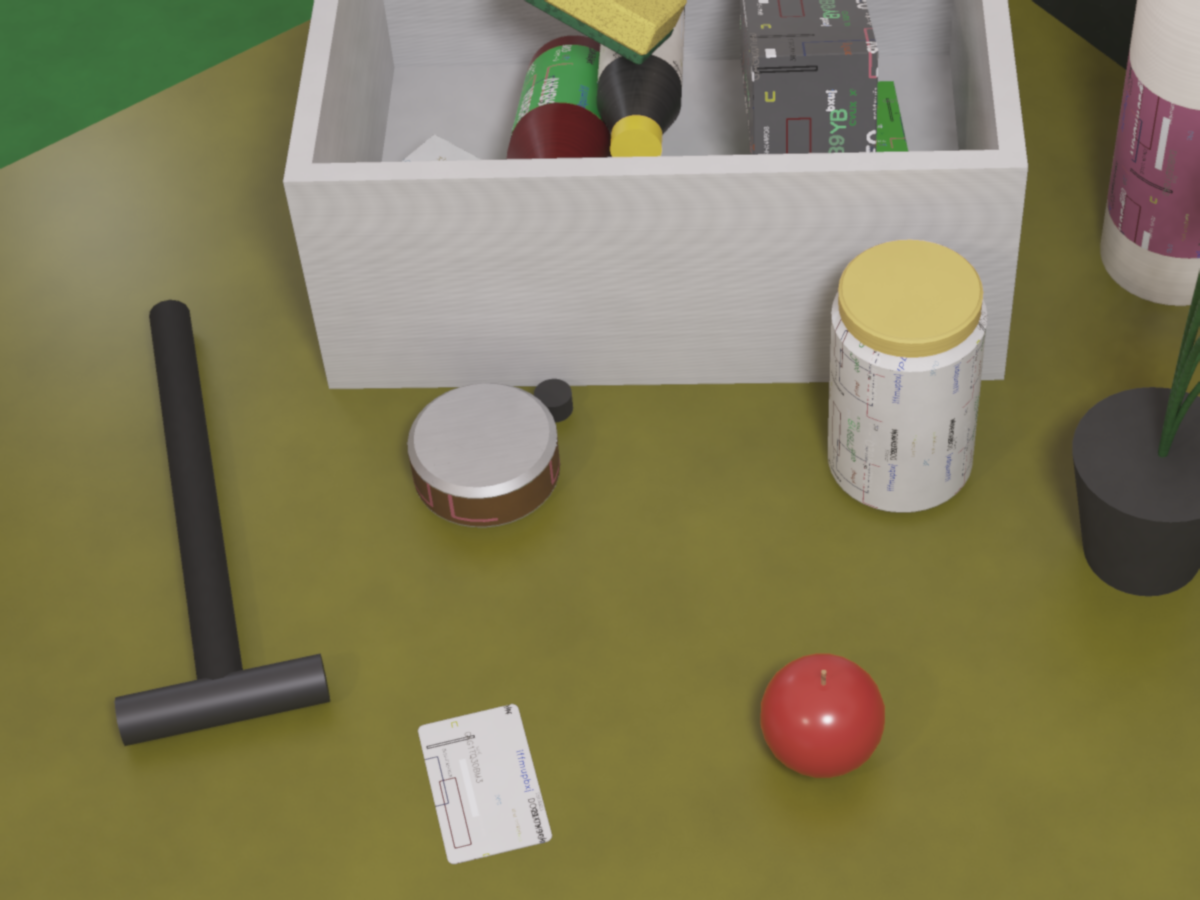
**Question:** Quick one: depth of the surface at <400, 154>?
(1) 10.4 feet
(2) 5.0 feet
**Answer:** 2

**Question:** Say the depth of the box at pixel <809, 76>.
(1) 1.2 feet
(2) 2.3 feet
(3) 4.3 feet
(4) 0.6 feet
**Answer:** 3

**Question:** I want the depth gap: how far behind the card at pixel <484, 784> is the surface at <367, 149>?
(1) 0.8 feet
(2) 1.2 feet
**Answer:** 1

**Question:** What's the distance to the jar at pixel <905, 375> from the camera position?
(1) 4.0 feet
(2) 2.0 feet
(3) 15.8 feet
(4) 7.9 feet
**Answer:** 1

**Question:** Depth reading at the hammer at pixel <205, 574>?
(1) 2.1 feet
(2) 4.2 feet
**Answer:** 2

